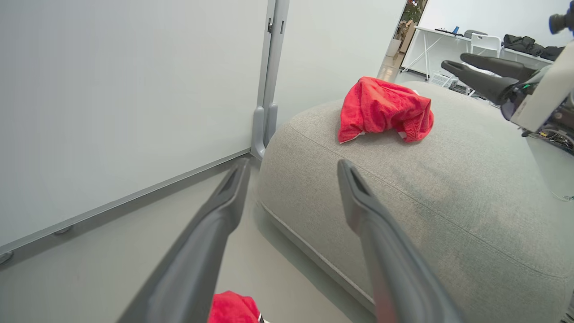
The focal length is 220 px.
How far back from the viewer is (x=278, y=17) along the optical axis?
2.085 feet

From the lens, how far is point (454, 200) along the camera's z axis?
0.330 metres

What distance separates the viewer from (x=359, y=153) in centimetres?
39.9

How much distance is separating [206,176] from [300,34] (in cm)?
57.5

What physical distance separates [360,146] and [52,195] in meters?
0.616

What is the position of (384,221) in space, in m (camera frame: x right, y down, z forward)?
(0.032, 0.023, 0.072)

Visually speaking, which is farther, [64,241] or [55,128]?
[64,241]

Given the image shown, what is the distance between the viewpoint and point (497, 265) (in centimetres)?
28.2

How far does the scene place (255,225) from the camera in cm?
62.8

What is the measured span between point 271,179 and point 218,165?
386 millimetres

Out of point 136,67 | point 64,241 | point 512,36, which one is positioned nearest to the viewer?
point 136,67

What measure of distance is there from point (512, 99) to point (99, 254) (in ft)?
2.526

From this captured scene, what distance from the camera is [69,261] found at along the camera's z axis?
1.462 feet

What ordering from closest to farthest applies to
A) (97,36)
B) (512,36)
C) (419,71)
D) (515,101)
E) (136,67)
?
(515,101) → (97,36) → (136,67) → (512,36) → (419,71)

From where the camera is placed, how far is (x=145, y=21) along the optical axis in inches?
15.65

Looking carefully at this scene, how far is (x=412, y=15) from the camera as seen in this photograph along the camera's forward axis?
13.017 ft

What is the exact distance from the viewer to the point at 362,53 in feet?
3.689

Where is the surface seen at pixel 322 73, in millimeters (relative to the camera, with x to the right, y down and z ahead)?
(142, -340, 944)

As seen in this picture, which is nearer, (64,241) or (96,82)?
(96,82)

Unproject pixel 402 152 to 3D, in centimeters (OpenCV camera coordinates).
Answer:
(20.7, 0.0, 40.1)

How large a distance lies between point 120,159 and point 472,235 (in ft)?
2.223

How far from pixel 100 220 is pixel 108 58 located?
1.353 feet

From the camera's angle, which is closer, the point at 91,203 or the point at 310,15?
the point at 91,203
